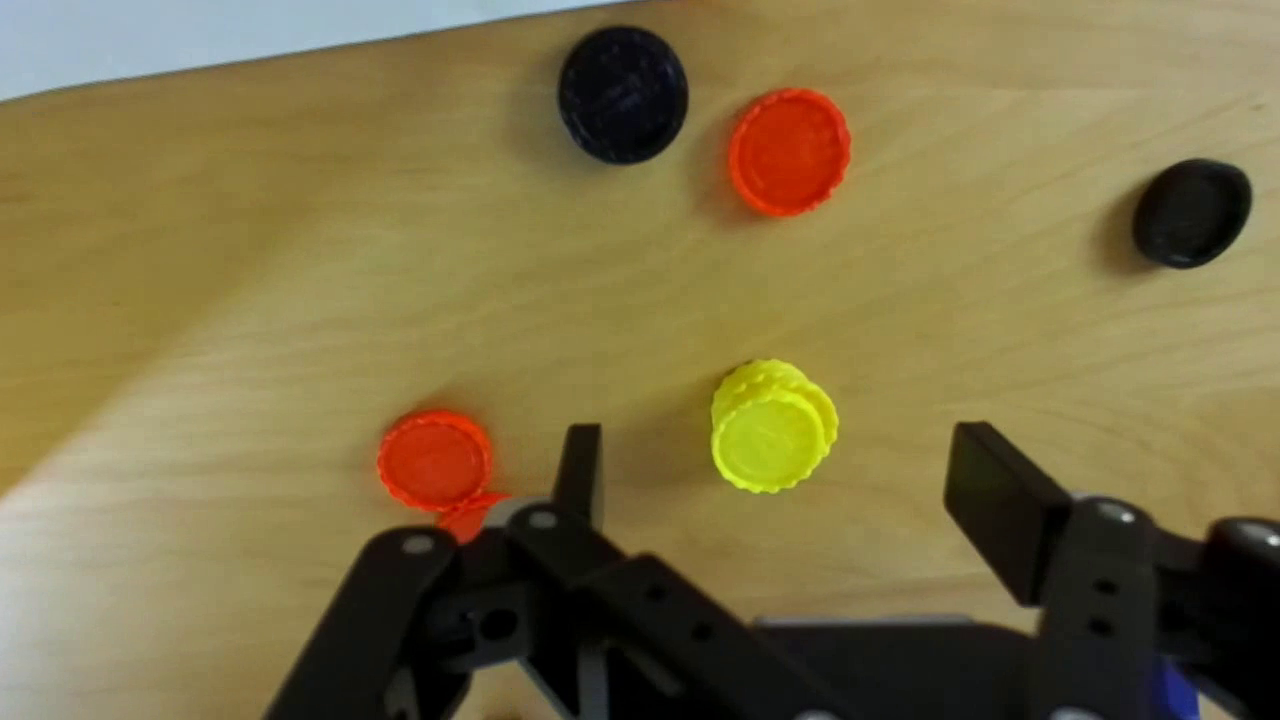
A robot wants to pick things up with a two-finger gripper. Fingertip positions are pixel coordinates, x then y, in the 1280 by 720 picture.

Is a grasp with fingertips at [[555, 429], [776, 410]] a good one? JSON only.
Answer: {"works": false, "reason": "finger_hits_object"}

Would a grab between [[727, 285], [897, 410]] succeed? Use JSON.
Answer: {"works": false, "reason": "slips"}

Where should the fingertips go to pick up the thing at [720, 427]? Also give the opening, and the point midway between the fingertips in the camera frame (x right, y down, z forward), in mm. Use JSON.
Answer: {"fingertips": [[677, 461], [849, 364]], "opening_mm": 59, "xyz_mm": [36, 15, 220]}

